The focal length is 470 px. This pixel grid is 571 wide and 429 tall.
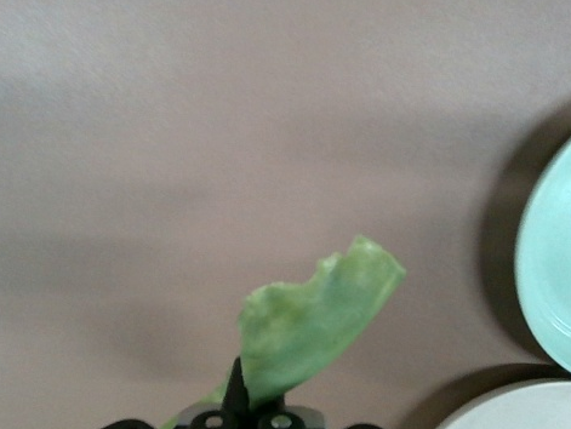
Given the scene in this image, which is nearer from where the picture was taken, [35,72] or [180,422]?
[180,422]

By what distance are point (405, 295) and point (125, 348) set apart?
0.609ft

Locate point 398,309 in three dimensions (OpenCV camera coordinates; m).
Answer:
(0.074, 0.062, 0.306)

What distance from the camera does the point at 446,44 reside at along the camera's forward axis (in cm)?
26.6

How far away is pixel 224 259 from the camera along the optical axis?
0.293 meters

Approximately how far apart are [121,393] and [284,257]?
0.475ft

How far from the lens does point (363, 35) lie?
10.38 inches

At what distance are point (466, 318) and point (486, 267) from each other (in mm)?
37

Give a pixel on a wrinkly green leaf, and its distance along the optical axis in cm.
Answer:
(315, 315), 13.5 cm

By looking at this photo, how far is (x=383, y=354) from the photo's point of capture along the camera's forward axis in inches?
12.33

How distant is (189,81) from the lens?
266 millimetres

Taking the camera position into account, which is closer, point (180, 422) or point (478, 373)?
point (180, 422)

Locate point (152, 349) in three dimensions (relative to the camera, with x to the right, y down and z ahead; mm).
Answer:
(-87, 89, 306)

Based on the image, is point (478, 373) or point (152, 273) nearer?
point (152, 273)

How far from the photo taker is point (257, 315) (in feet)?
0.464

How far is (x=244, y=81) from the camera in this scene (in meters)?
0.267

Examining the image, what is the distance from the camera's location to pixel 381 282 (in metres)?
0.142

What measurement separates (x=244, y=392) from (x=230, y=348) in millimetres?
177
